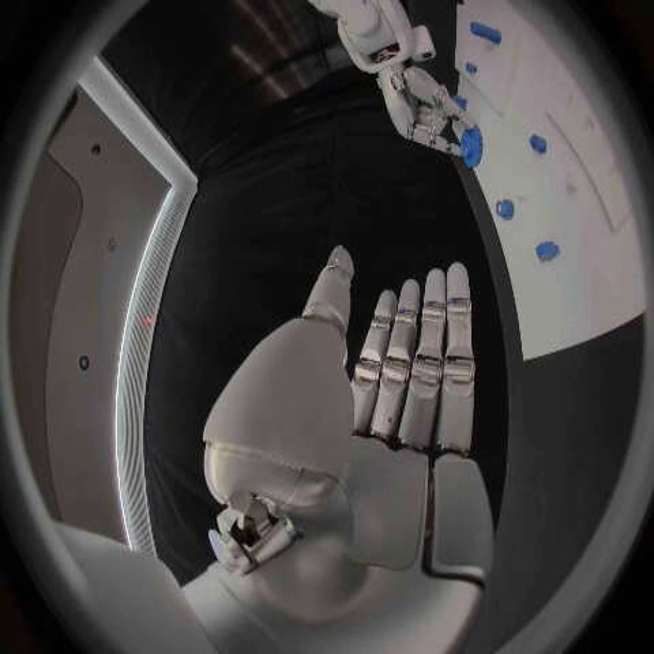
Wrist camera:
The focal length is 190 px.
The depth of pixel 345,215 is 80.4 cm.
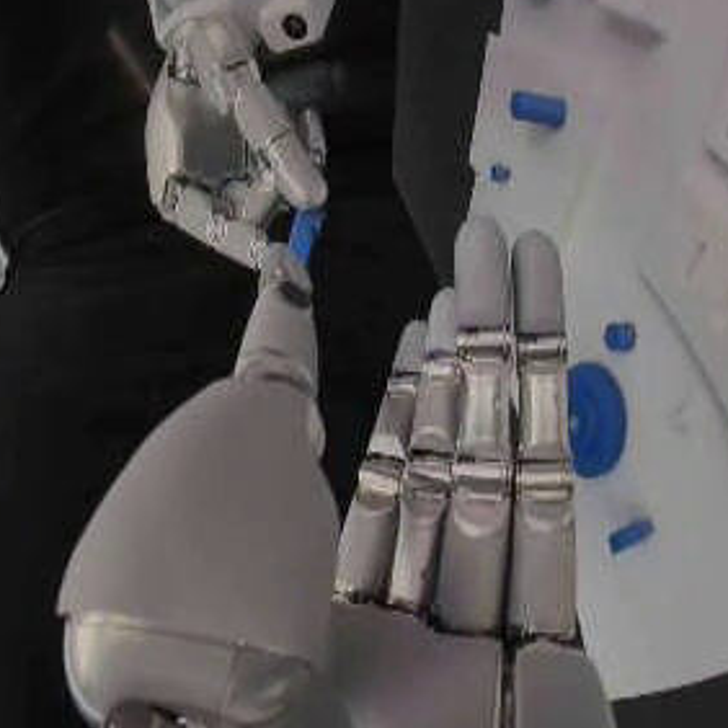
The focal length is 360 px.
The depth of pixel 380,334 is 100.2 cm.
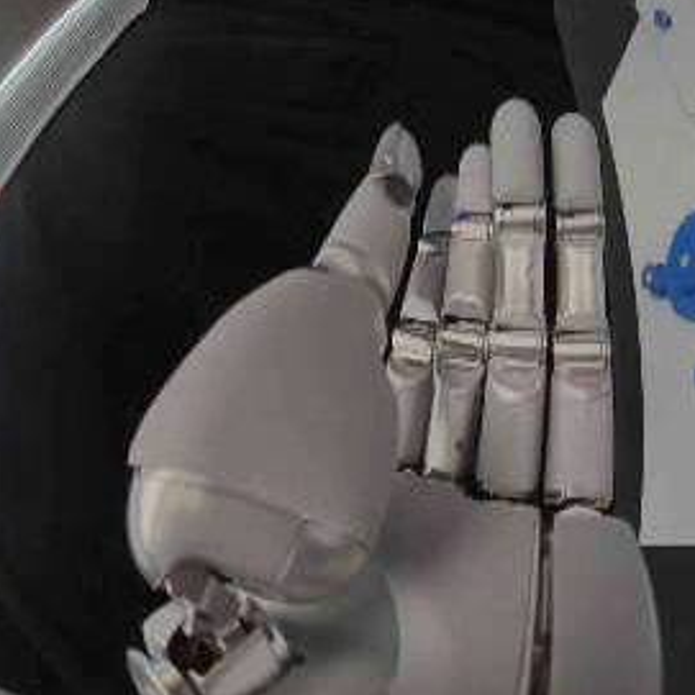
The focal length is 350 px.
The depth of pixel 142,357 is 71.5 cm.
